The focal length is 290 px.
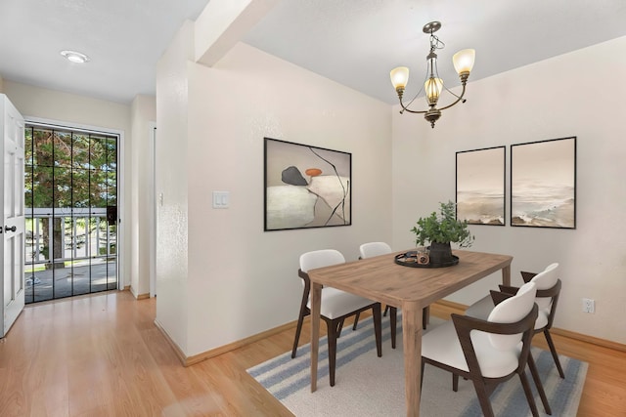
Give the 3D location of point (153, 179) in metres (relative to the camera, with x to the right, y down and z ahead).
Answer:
(-1.99, -0.37, 3.59)

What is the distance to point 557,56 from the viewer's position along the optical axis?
2570 millimetres

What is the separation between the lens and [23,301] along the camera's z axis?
317 centimetres

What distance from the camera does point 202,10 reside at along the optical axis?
201 cm

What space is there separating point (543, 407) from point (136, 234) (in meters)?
4.08

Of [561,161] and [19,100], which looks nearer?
[561,161]

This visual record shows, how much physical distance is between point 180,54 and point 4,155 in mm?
1869

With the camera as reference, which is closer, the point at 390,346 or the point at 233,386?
the point at 233,386

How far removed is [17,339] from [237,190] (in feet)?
7.48

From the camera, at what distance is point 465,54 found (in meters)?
1.82

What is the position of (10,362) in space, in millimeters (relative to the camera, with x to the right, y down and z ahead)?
(-2196, 1121, 2090)

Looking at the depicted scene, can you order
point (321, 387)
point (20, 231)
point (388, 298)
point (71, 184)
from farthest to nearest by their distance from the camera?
point (71, 184)
point (20, 231)
point (321, 387)
point (388, 298)

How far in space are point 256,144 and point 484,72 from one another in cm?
239

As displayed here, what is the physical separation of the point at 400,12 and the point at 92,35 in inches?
93.0

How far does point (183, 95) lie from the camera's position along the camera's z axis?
7.07ft

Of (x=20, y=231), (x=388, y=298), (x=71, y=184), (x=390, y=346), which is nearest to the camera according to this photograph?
(x=388, y=298)

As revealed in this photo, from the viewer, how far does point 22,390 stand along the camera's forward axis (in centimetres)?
179

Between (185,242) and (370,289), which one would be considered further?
(185,242)

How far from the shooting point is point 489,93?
9.80ft

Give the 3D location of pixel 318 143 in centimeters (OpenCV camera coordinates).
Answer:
(5, -67, 293)

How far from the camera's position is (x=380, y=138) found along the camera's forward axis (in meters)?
3.68

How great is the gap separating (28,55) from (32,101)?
2.95ft

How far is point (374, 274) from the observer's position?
5.80 ft
